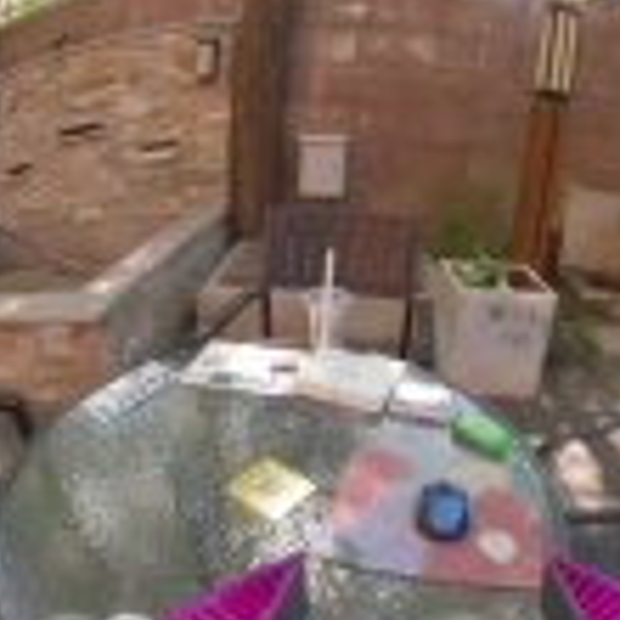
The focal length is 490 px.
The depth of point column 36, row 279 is 366 centimeters.
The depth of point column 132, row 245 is 371 centimeters.
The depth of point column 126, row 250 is 373 centimeters.
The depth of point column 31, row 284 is 355 centimeters.
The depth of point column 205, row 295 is 256 centimeters.
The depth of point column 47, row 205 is 371 centimeters.
